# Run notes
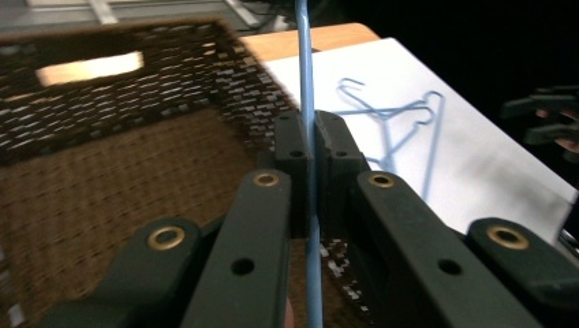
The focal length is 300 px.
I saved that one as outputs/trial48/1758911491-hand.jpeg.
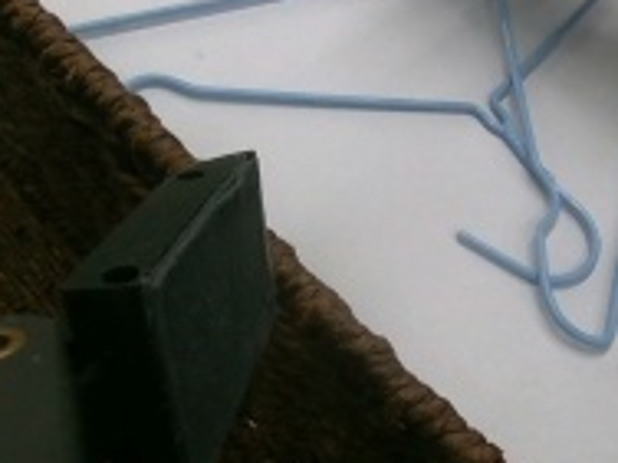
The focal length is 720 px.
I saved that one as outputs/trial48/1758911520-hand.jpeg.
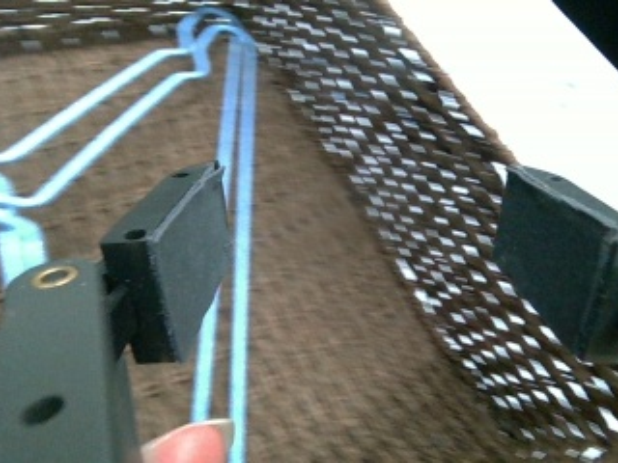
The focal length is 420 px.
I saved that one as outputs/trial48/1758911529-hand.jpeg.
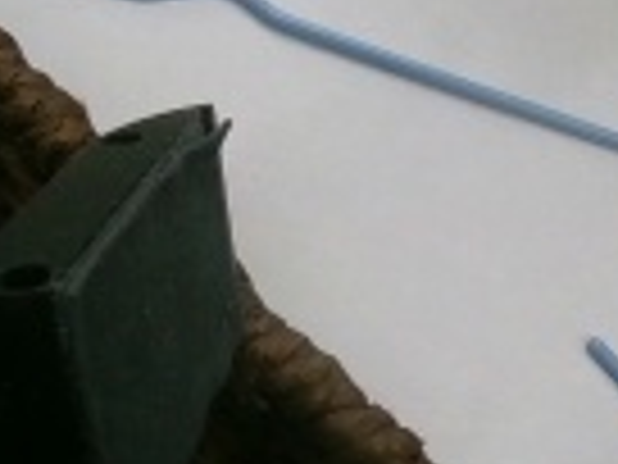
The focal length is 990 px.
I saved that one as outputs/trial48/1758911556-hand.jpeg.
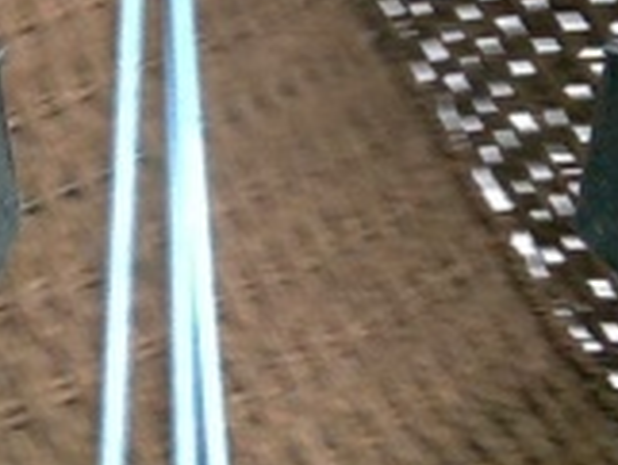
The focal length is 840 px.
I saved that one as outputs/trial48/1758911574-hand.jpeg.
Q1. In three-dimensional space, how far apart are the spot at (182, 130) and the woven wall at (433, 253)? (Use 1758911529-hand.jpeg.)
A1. 0.177m

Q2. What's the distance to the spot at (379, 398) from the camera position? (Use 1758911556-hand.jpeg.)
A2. 0.239m

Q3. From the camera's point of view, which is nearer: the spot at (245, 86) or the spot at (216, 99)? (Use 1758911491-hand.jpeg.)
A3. The spot at (245, 86)

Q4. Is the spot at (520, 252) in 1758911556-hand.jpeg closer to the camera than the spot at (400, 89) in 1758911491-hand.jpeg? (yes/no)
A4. Yes

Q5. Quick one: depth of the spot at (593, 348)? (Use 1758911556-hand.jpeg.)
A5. 0.257m

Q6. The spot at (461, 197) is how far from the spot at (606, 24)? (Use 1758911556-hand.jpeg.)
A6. 0.097m

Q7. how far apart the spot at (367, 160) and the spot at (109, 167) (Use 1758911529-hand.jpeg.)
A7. 0.154m

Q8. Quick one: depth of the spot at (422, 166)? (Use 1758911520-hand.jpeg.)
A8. 0.311m

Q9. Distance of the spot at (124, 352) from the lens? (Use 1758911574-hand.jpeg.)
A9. 0.218m

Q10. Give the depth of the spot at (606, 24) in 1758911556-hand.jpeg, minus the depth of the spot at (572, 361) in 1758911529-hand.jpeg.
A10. 0.135m

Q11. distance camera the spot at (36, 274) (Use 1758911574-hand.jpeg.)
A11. 0.215m

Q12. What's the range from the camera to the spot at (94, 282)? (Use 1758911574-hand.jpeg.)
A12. 0.221m

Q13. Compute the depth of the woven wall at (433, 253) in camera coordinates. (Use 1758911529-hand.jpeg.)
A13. 0.243m

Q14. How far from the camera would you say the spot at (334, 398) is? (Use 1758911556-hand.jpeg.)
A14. 0.105m

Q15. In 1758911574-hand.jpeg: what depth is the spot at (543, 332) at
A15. 0.270m

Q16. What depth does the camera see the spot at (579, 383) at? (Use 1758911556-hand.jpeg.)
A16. 0.251m

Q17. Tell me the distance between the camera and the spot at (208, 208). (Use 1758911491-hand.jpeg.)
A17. 0.311m

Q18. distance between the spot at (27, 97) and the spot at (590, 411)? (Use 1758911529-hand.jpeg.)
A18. 0.347m

